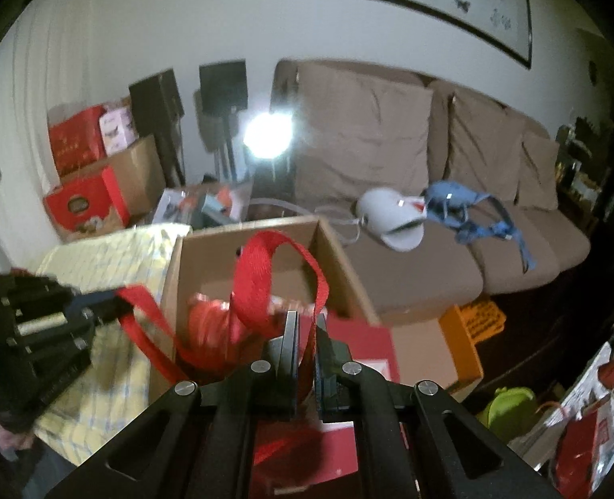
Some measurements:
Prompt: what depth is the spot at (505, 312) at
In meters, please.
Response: 0.890 m

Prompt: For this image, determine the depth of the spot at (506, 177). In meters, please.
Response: 0.909 m

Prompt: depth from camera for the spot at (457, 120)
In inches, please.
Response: 33.0 in

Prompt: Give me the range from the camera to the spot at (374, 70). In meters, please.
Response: 0.797 m

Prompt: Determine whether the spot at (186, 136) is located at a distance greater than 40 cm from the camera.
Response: yes

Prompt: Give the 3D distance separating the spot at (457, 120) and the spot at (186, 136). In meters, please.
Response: 1.266 m

